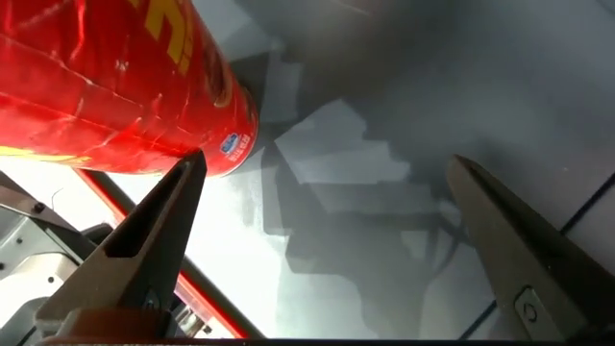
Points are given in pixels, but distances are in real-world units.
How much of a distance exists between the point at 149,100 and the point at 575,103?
0.259 metres

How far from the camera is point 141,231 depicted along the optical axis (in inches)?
3.48

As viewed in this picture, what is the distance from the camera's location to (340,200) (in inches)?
7.88

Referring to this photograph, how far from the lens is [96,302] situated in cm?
6.6

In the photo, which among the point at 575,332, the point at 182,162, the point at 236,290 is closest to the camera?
the point at 575,332

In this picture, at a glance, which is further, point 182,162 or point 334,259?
point 334,259

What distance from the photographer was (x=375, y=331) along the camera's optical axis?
0.193 metres

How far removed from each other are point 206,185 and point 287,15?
0.126 meters

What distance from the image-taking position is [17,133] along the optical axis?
0.209ft

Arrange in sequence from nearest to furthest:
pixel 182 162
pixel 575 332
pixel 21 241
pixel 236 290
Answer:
pixel 575 332 < pixel 182 162 < pixel 236 290 < pixel 21 241

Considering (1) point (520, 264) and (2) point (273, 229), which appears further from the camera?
(2) point (273, 229)

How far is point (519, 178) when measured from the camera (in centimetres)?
20.5

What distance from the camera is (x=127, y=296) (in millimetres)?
69

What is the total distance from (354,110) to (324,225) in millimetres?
77

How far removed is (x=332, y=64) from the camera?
208 millimetres

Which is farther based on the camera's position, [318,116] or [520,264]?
[318,116]

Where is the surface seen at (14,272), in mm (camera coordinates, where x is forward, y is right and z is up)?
(321, -301, -103)

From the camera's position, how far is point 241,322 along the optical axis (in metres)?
0.193

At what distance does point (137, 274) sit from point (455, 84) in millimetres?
212

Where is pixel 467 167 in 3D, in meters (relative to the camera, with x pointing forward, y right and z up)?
(0.112, 0.057, 0.002)

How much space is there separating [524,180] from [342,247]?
0.128m

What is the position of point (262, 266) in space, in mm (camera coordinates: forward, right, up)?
(196, -28, -59)

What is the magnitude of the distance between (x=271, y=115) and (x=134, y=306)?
0.150 m
